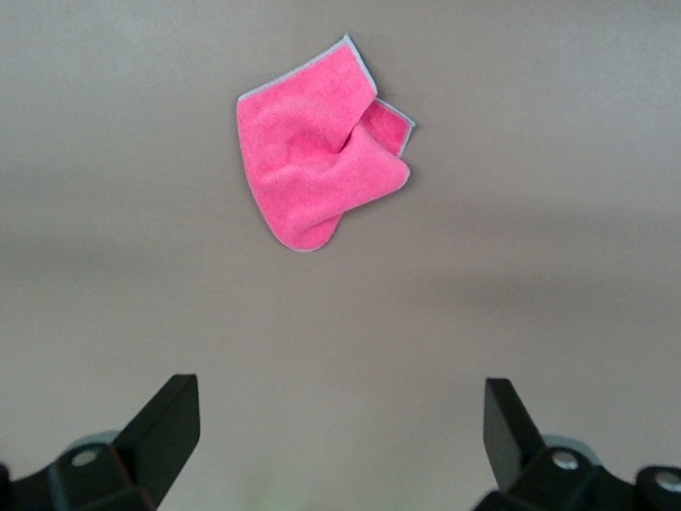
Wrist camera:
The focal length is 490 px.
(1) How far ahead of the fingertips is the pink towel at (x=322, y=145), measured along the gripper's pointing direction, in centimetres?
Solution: 38.9 cm in the pointing direction.
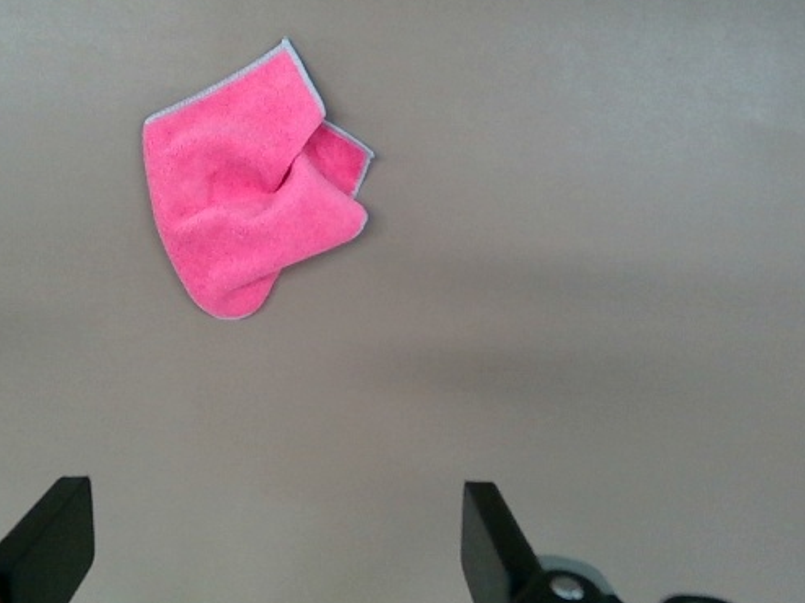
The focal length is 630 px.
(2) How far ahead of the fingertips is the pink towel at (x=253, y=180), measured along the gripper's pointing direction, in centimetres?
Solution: 38.8 cm in the pointing direction.
